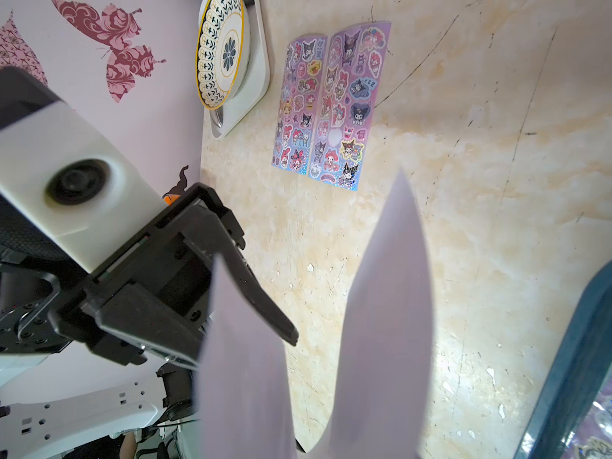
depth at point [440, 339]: 9.5in
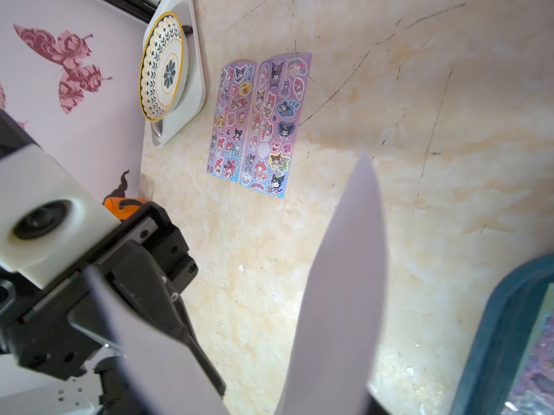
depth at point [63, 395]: 13.3in
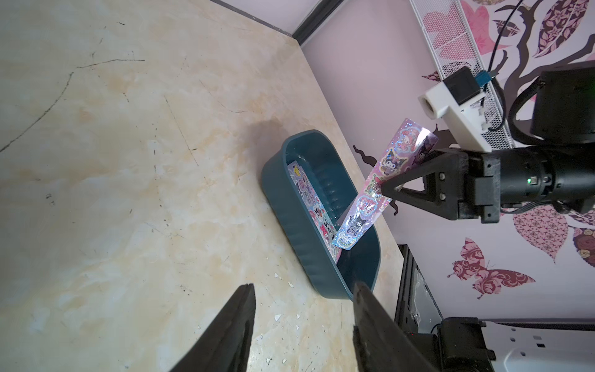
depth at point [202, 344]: 2.4in
